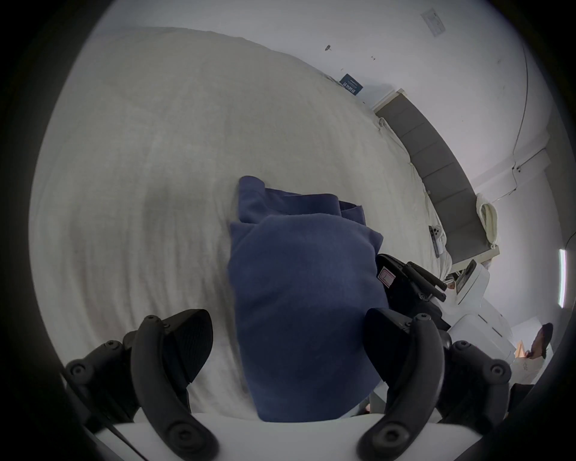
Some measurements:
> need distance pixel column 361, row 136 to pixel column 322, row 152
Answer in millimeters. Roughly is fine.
290 mm
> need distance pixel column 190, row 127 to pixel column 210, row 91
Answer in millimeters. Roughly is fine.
91 mm
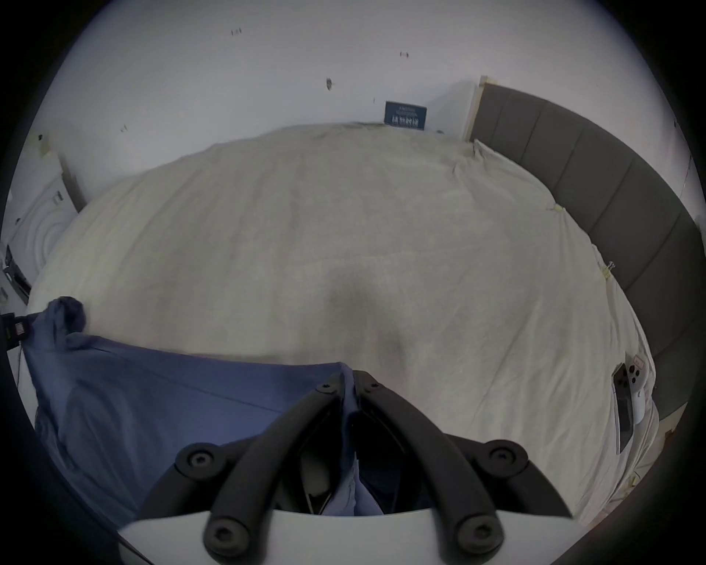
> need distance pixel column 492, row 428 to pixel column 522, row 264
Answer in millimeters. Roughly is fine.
223 mm
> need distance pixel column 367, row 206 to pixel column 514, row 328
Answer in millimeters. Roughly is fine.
247 mm
